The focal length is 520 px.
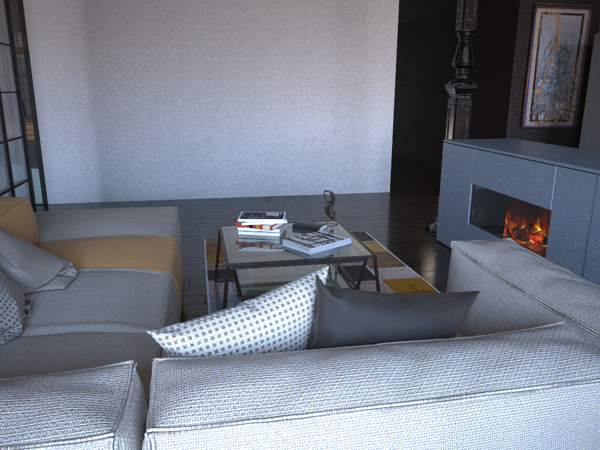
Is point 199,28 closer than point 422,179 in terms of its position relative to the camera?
Yes

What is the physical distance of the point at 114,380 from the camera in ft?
3.45

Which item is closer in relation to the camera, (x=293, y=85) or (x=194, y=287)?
(x=194, y=287)

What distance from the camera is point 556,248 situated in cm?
288

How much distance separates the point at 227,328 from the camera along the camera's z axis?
3.97 ft

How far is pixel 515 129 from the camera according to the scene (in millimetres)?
6548

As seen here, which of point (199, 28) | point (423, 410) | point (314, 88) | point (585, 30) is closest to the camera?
point (423, 410)

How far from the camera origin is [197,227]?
4763 mm

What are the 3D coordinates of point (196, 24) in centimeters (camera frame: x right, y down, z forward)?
(-110, -217, 553)

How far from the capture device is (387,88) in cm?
610

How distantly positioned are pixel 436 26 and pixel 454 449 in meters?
8.34

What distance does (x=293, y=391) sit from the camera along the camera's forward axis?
1009mm

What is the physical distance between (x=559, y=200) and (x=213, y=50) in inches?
160

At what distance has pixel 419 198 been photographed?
238 inches

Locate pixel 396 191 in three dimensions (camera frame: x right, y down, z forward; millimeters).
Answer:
(1203, -453, 6447)

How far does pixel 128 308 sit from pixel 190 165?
4.05 meters

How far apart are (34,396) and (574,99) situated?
23.3 ft

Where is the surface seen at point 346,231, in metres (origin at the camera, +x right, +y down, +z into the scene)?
(0.28, 0.02, 3.07)

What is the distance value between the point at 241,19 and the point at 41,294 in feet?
14.2

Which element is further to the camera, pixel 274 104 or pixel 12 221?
pixel 274 104

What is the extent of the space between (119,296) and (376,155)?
4645 mm

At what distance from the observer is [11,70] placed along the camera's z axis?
4.32m

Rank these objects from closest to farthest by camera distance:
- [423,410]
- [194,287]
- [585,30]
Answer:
[423,410] → [194,287] → [585,30]
